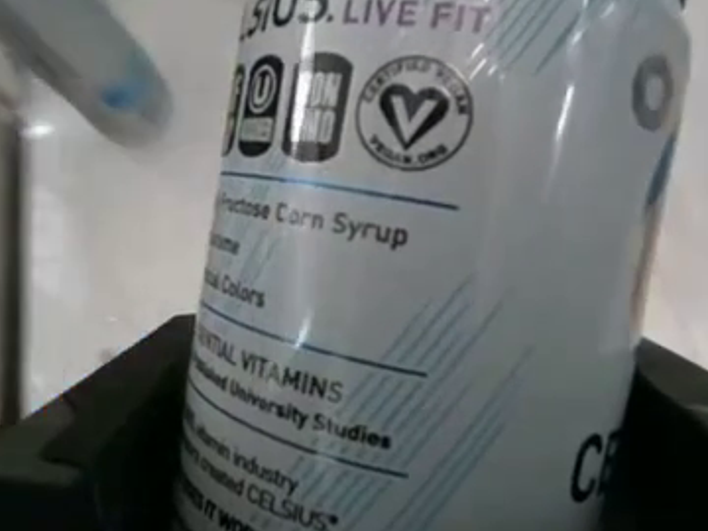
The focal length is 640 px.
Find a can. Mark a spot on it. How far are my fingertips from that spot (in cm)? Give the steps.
Where the fingertips would meet: pixel (374, 353), depth: about 10.9 cm
Can: pixel (465, 65), depth: about 6.4 cm
Forward = object depth - fingertip depth = 6.4 - 10.9 = -4.5 cm
Right of the fingertips: about 0.5 cm
Down from the fingertips: about -3.7 cm
Total distance = sqrt(forward^2 + right^2 + down^2) = sqrt((-4.5)^2 + 0.5^2 + (-3.7)^2) = 5.8 cm
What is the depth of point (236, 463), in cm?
7.1
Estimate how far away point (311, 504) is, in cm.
6.7
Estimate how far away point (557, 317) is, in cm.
6.6
